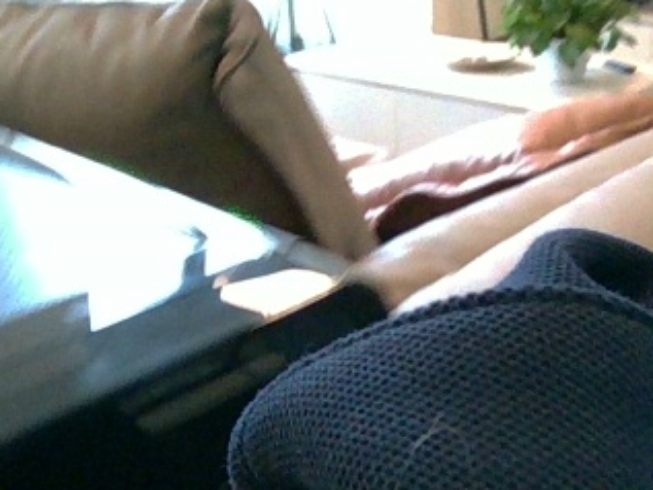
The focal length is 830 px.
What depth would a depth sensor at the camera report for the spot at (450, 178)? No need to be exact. 96cm.
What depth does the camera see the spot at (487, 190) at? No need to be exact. 87cm.
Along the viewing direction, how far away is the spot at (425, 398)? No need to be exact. 7cm.
